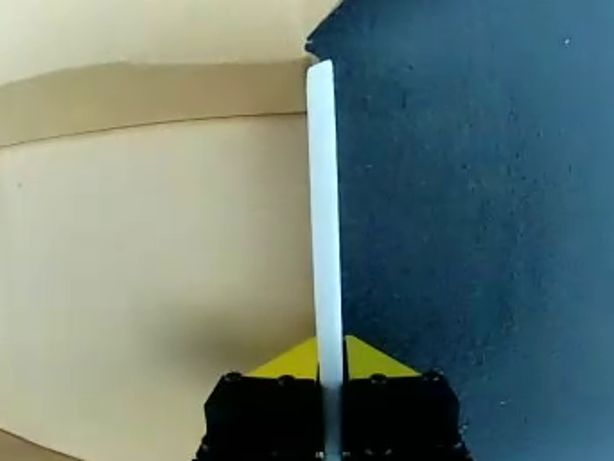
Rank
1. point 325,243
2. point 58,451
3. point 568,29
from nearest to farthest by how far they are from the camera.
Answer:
1. point 325,243
2. point 568,29
3. point 58,451

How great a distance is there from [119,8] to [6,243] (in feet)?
0.314

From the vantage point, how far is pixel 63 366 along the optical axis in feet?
0.366

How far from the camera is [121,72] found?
103 mm

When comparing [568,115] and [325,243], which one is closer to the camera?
[325,243]

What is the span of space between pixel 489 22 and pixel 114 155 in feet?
0.424

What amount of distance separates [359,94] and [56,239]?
111 mm

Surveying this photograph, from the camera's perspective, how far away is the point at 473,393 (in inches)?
4.40

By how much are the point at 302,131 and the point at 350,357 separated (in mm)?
64

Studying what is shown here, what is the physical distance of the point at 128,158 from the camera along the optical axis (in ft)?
0.350

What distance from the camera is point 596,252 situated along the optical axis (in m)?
0.105

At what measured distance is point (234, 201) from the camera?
10.6 cm

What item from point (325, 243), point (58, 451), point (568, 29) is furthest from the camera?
point (58, 451)

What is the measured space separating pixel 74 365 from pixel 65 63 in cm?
10.7

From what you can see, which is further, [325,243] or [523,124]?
[523,124]

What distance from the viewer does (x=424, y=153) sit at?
0.105m

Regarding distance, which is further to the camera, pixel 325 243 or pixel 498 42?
pixel 498 42

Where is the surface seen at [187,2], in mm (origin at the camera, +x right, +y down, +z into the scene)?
(-40, -72, 101)

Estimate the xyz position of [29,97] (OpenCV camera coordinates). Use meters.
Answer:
(-0.104, -0.046, 0.106)

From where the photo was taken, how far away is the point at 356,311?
0.111 m

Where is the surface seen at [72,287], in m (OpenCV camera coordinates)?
(-0.078, 0.021, 0.108)

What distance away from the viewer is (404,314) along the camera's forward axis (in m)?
0.110

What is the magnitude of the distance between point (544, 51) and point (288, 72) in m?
0.088
